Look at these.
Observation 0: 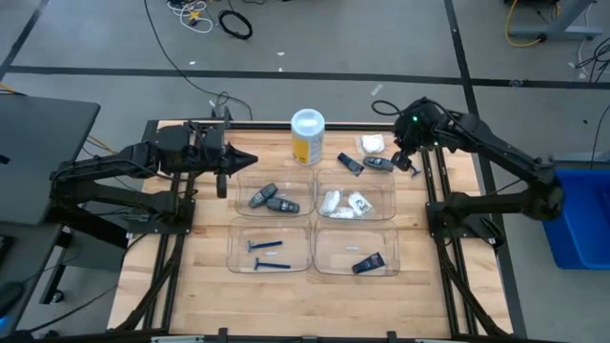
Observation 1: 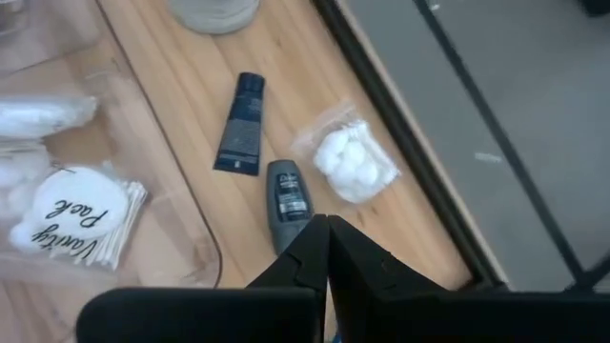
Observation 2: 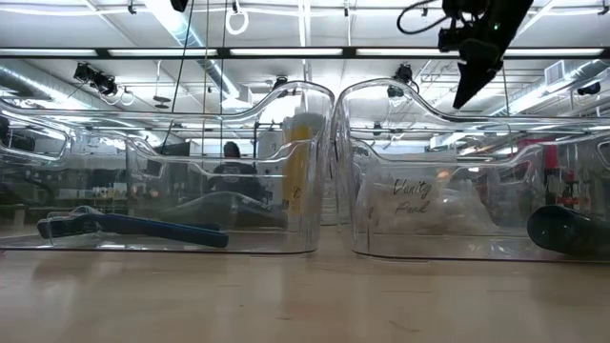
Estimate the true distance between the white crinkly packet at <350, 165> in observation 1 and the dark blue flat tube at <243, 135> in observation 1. 11.7 centimetres
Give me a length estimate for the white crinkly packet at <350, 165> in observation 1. 10.6 centimetres
